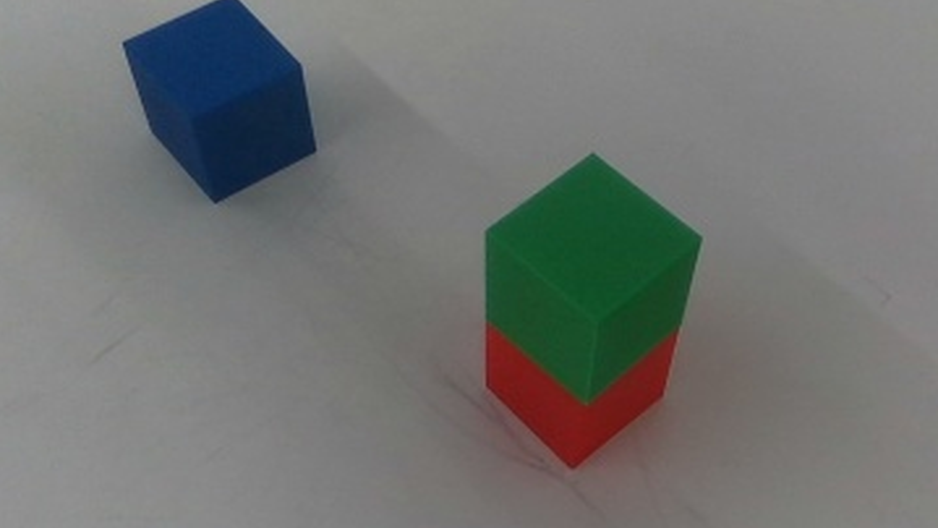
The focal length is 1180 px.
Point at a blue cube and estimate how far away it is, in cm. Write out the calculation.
Pixel: (220, 77)
Edge pixels: (186, 18), (265, 176)
Span in the image = √((265 − 186)² + (176 − 18)²) = 177 px
Physical span ≈ 6.8 cm
Distance from the camera = focal length × physical span ÷ span in the image = 1180 × 6.8 ÷ 177 = 45.3 cm
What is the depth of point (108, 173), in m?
0.491
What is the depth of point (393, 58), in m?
0.535
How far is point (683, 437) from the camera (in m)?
0.454
